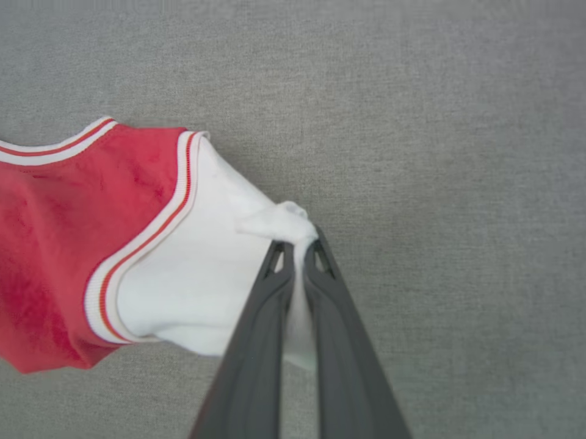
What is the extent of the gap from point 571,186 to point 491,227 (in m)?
0.05

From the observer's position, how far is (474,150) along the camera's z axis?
0.558 ft

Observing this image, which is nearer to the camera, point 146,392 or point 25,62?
point 146,392

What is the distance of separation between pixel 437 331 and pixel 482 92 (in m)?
0.14

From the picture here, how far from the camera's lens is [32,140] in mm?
228

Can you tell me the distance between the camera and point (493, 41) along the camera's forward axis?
0.590ft

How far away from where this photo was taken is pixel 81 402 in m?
0.20

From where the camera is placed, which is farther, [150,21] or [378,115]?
[150,21]

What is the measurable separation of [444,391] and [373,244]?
0.289ft

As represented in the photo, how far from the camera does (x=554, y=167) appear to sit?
16.3cm

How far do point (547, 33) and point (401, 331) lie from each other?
205 mm

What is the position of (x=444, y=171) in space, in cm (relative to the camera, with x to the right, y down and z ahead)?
(8.8, -2.8, 17.1)

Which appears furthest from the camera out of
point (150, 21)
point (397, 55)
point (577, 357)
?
point (150, 21)

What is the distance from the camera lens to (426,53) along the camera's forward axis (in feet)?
0.60

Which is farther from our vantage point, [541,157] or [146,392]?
[146,392]

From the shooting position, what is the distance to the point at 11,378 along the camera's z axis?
20.8 centimetres

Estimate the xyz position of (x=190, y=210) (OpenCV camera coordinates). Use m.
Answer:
(-0.049, -0.004, 0.144)

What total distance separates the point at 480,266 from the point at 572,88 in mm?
123

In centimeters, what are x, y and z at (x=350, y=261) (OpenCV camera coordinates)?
(3.3, 2.4, 17.2)

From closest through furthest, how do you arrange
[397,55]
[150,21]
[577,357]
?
[577,357] → [397,55] → [150,21]

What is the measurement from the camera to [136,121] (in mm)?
211

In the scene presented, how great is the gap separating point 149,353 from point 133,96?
0.594 ft

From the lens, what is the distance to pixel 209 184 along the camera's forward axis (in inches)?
5.81
